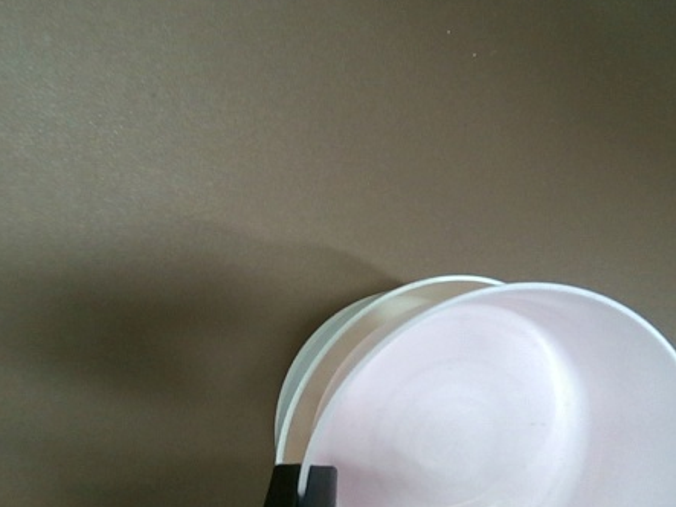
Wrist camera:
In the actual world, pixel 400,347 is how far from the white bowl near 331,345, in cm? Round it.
I get 2 centimeters.
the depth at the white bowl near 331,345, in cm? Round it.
It's about 18 centimeters away.
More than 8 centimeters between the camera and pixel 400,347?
yep
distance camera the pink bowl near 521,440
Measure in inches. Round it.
The depth is 8 inches.
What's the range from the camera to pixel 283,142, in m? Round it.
About 0.20 meters.
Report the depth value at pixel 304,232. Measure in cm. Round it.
Roughly 21 centimeters from the viewpoint.
